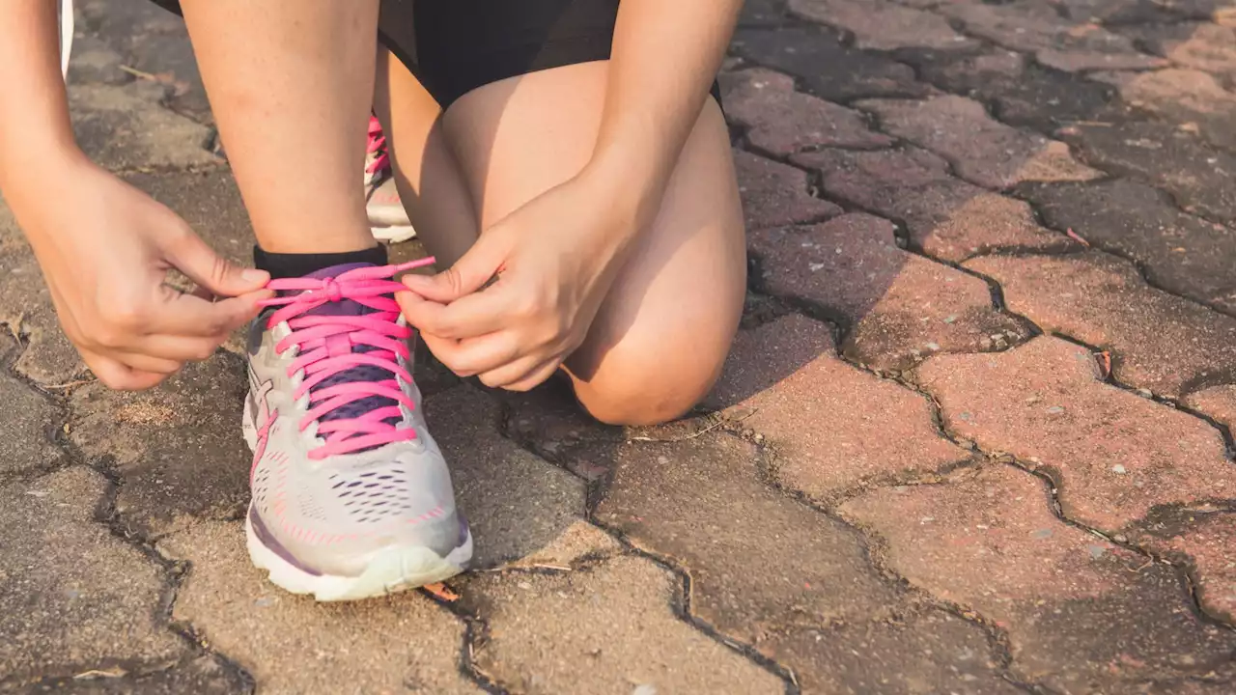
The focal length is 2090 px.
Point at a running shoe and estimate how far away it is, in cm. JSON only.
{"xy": [345, 444], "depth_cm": 98.5}
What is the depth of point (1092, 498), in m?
1.061
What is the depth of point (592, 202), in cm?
102.1
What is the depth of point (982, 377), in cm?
116.5
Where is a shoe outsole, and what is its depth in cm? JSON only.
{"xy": [375, 574], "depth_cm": 93.9}
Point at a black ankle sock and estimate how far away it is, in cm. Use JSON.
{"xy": [313, 261], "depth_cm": 102.9}
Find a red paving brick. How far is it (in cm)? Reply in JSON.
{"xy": [932, 202], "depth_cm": 138.5}
